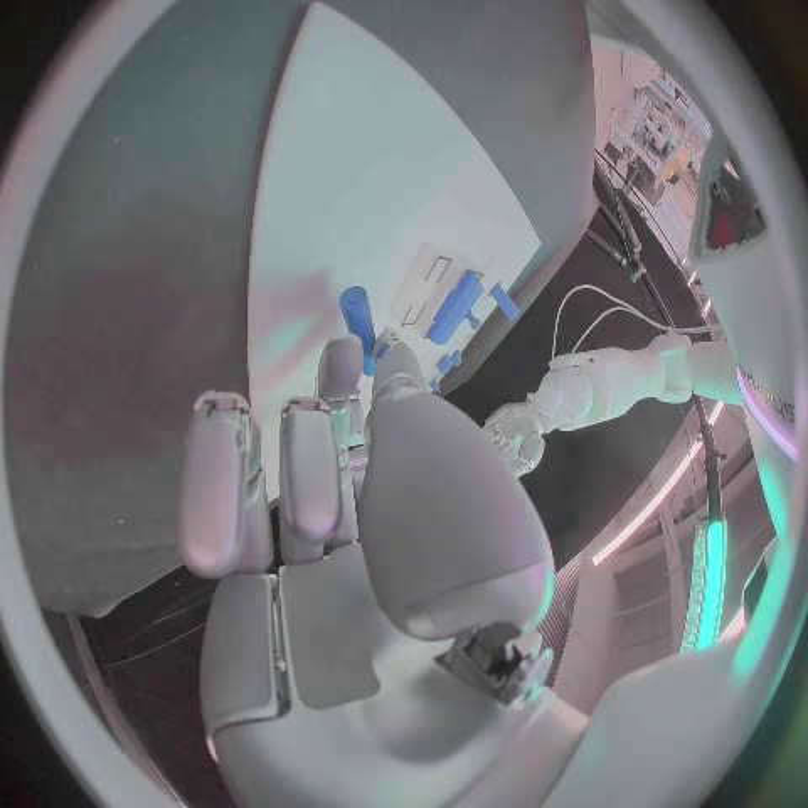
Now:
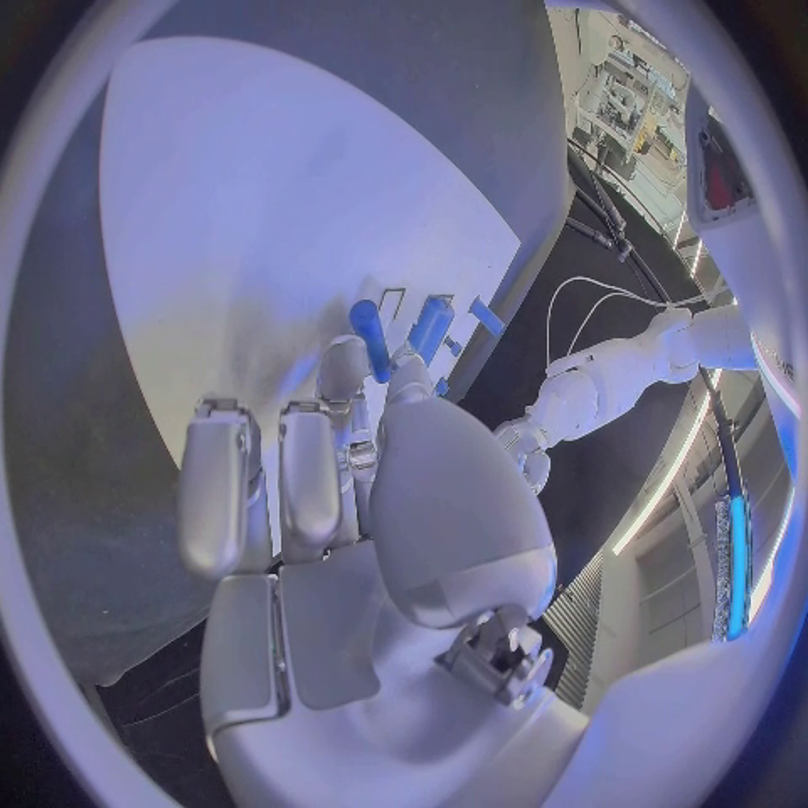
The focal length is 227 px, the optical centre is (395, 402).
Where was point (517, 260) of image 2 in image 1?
[536, 258]
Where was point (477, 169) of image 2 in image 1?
[515, 177]
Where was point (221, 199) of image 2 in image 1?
[358, 160]
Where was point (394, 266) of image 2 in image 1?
[446, 241]
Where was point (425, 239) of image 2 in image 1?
[469, 225]
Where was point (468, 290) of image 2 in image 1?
[493, 274]
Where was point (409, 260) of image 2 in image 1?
[456, 238]
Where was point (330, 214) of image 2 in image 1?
[417, 193]
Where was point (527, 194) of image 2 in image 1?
[552, 202]
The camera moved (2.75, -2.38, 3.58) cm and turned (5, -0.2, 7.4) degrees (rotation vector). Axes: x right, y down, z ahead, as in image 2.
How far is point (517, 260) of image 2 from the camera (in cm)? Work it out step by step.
Match in image 1: (536, 258)
Lens distortion: too large to triangulate
Depth ≈ 31.4 cm
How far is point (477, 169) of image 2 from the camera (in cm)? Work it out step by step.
Match in image 1: (515, 177)
Lens distortion: too large to triangulate
Depth ≈ 12.3 cm
